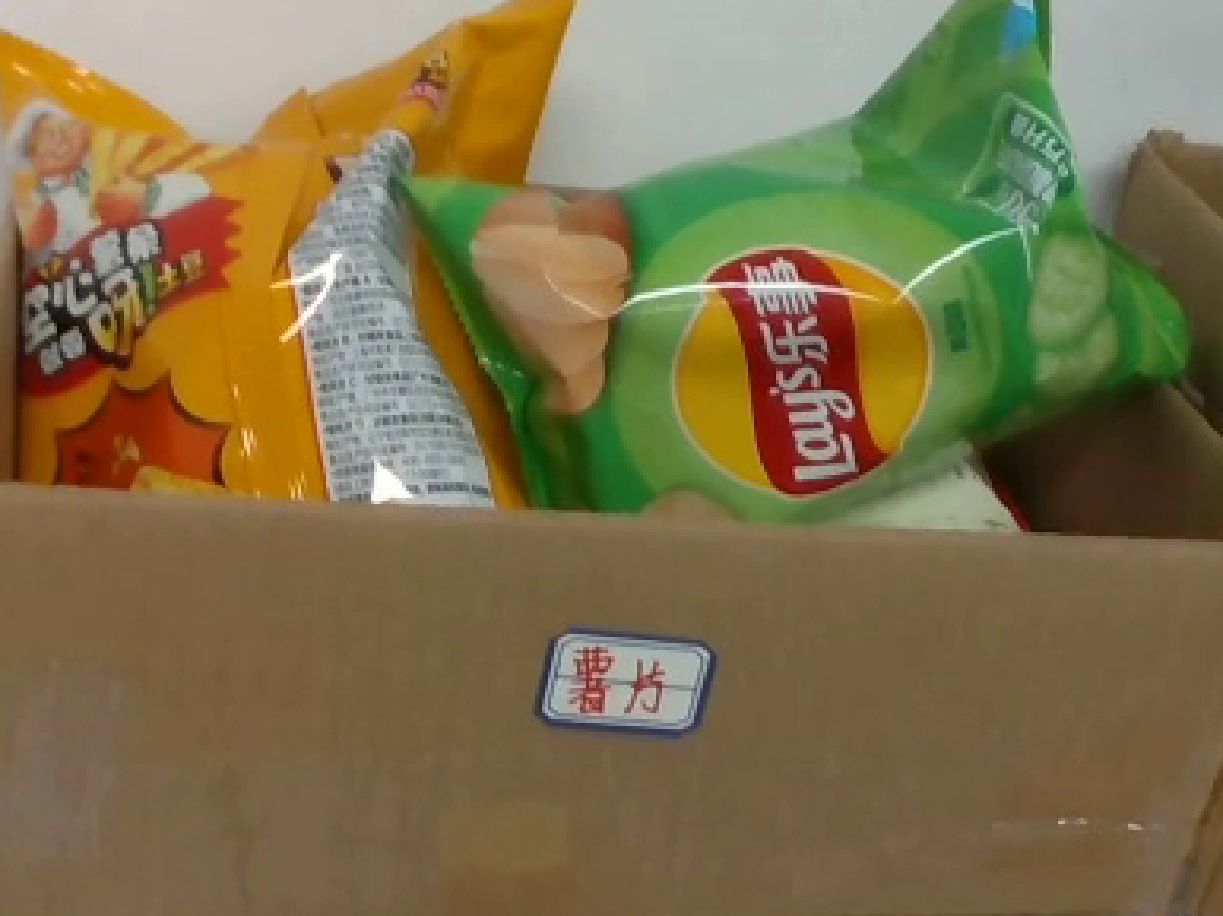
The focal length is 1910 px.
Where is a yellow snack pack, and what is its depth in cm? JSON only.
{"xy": [226, 331], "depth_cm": 43.7}
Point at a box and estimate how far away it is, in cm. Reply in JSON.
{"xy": [289, 768], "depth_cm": 41.5}
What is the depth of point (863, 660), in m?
0.433
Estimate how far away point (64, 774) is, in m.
0.403
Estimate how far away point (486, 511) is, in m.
0.397
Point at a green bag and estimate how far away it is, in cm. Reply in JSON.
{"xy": [768, 331], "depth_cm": 45.1}
